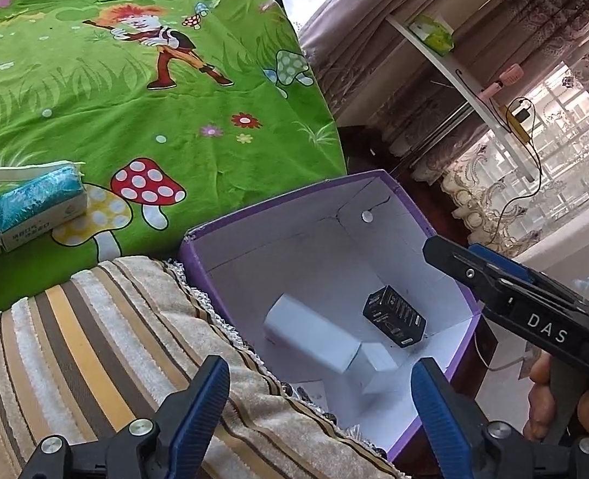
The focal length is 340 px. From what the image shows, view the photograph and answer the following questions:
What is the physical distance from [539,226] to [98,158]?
1.76 meters

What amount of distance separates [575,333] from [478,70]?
1.58m

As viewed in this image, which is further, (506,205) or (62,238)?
(506,205)

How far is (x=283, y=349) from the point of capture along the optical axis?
324 mm

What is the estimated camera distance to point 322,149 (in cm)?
39.9

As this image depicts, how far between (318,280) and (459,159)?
150.5cm

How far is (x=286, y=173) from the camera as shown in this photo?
1.122ft

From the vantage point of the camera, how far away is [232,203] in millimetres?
289

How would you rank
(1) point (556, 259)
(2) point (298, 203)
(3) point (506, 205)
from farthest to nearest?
(3) point (506, 205), (1) point (556, 259), (2) point (298, 203)

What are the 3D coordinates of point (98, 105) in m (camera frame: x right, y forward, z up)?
(-0.192, 0.269, 0.135)

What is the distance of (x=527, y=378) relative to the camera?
3.076 feet

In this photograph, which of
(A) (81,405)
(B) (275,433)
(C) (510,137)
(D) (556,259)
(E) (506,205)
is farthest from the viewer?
(E) (506,205)

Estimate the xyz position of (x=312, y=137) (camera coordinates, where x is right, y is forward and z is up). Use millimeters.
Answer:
(21, 396, 124)

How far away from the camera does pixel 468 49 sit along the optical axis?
123.4cm

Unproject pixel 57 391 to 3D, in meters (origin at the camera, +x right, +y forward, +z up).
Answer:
(-0.095, 0.098, -0.056)

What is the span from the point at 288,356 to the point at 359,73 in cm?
115.7

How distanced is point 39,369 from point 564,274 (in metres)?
1.54

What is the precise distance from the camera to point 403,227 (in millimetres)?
449

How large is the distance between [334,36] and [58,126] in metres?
0.90

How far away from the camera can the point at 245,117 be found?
1.182ft

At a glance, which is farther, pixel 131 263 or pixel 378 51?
pixel 378 51

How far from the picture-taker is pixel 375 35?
0.96 metres
